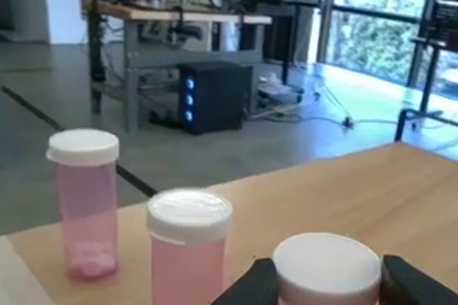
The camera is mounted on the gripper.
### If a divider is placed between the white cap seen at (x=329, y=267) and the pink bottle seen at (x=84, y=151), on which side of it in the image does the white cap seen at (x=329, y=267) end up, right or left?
Right

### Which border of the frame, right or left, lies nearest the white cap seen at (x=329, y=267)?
Right

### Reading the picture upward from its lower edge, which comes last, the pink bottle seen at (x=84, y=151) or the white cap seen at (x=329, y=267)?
The pink bottle

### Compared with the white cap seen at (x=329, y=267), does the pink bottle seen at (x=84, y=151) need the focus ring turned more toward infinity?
Yes

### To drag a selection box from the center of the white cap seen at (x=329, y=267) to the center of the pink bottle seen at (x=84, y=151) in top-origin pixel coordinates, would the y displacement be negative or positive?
Negative

